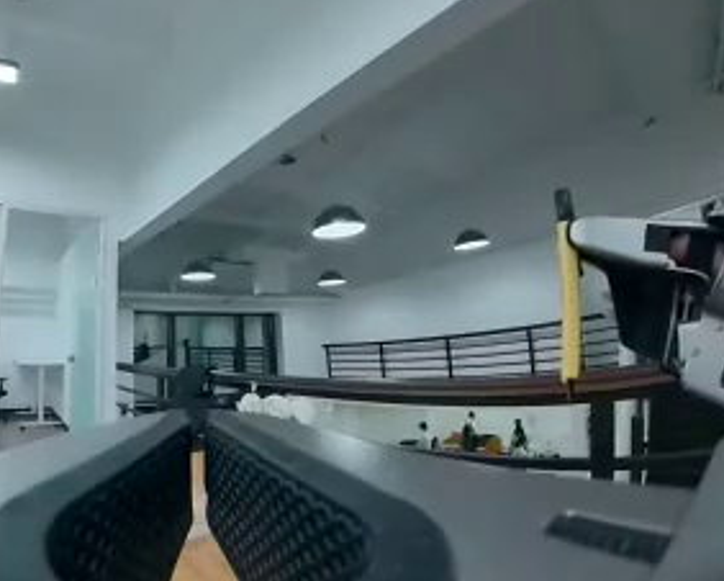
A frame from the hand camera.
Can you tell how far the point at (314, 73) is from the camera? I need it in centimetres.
About 166.6 cm.
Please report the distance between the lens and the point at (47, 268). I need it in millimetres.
The point at (47, 268) sits about 3111 mm away.
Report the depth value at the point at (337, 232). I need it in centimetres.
I'd estimate 397.4 cm.
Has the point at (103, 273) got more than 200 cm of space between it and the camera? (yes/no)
yes
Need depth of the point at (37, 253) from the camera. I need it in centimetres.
I'd estimate 297.6 cm.
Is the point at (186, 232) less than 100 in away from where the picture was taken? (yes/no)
no
